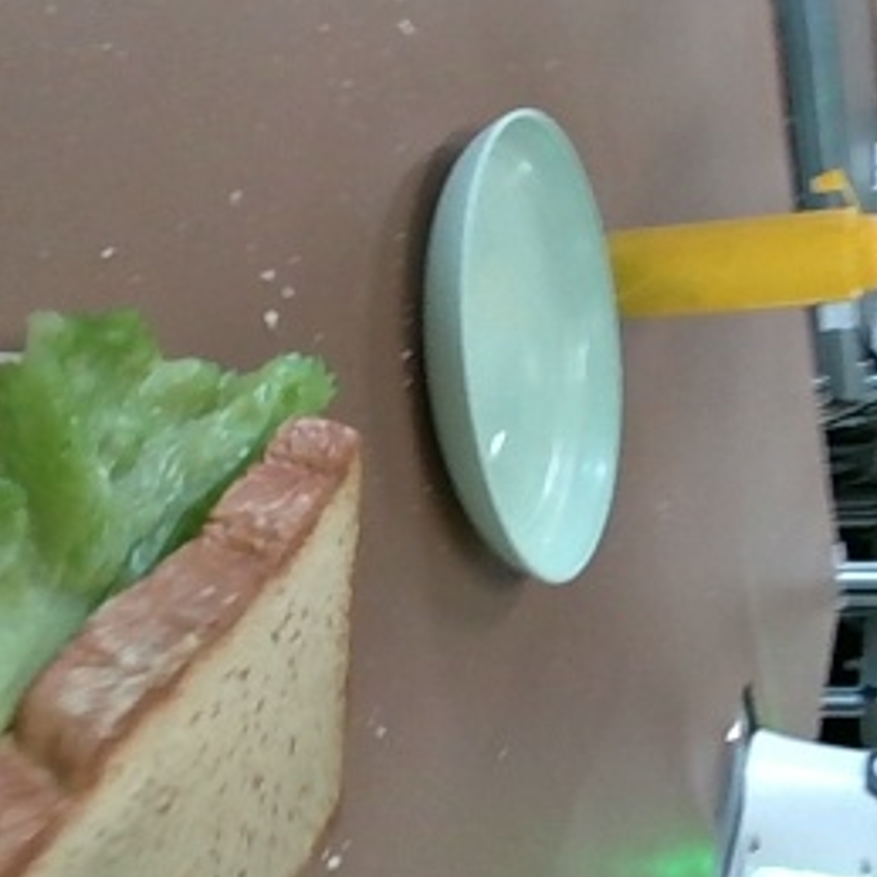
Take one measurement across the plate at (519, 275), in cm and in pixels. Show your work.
Real span ≈ 19.1 cm
Edge pixels: (510, 117), (534, 577)
Span in pixels = √((534 - 510)² + (577 - 117)²) = 461 px
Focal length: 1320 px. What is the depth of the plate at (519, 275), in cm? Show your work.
Depth = focal length · real span / span in pixels = 1320 · 19.1 / 461 = 54.7 cm
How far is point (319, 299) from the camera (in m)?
0.43
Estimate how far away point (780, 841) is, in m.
0.95
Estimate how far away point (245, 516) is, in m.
0.25
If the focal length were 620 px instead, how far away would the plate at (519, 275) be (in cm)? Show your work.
Depth = focal length · real span / span in pixels = 620 · 19.1 / 461 = 25.7 cm
